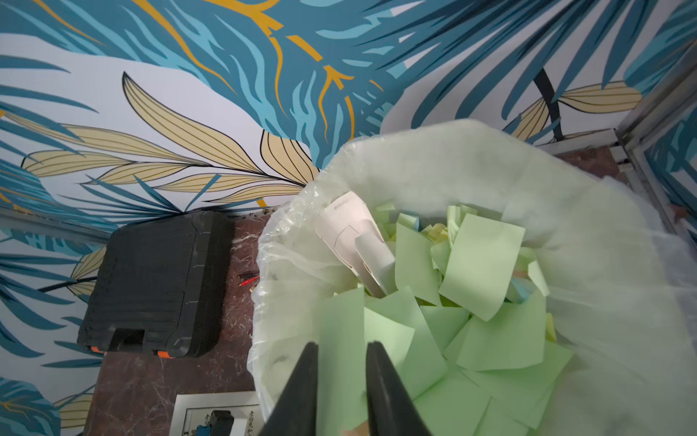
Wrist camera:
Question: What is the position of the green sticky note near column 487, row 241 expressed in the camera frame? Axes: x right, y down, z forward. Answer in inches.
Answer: (4.8, 0.8, 8.1)

